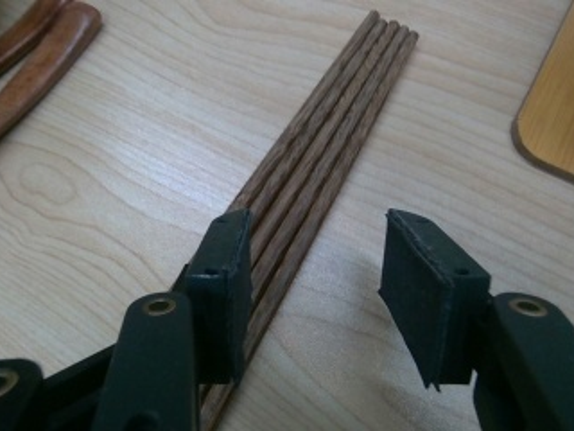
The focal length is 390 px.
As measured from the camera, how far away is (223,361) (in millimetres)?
73

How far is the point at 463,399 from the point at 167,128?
0.132 meters

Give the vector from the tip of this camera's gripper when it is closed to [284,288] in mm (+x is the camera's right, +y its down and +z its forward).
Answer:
(-9, 16, 7)

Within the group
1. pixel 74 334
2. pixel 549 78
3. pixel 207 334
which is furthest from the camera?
pixel 549 78

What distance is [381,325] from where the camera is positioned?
11.7cm

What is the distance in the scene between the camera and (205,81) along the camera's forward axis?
0.506ft

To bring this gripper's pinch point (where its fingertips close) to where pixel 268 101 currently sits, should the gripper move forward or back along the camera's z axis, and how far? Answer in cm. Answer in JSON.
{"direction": "forward", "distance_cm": 3.7}

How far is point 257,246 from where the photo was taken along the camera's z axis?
4.85 inches

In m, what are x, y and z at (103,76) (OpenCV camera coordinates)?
(-0.075, -0.057, 0.157)

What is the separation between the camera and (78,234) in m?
0.132

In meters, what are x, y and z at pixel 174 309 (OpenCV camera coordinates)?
(-0.019, 0.016, 0.066)

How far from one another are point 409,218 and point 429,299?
0.076 feet

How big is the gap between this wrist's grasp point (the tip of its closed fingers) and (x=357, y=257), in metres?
0.021

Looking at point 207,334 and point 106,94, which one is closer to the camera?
point 207,334

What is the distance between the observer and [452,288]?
0.222ft

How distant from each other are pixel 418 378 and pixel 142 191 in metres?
0.108

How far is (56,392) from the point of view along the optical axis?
0.058m

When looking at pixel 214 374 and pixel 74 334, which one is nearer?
pixel 214 374

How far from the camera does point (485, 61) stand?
153mm

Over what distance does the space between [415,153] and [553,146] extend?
46 millimetres

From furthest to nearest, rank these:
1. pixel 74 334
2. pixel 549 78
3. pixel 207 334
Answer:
pixel 549 78 → pixel 74 334 → pixel 207 334

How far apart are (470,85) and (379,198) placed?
2.39 inches

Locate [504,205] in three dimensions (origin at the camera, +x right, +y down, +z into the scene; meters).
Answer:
(0.073, -0.003, 0.130)

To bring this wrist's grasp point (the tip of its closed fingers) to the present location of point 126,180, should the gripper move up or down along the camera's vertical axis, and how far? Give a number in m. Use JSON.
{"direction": "up", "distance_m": 0.019}

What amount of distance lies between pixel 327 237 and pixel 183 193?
0.052m

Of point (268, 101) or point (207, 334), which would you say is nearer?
point (207, 334)

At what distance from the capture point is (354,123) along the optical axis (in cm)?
14.1
